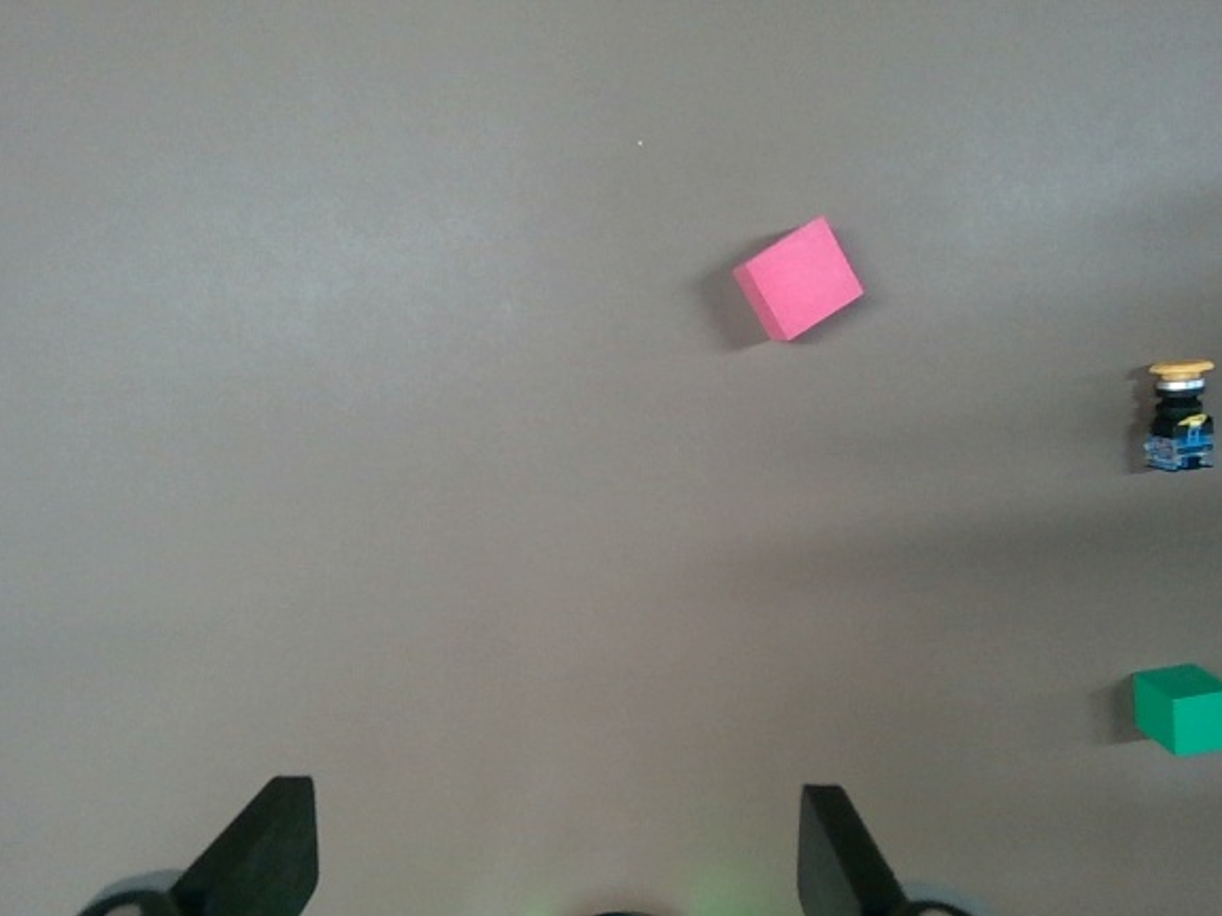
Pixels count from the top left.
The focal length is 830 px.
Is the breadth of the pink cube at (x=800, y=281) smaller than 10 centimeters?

yes

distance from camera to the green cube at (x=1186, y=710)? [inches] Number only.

24.5

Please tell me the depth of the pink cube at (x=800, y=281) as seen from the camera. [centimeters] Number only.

54.6

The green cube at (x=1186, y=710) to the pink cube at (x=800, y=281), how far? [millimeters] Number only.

444

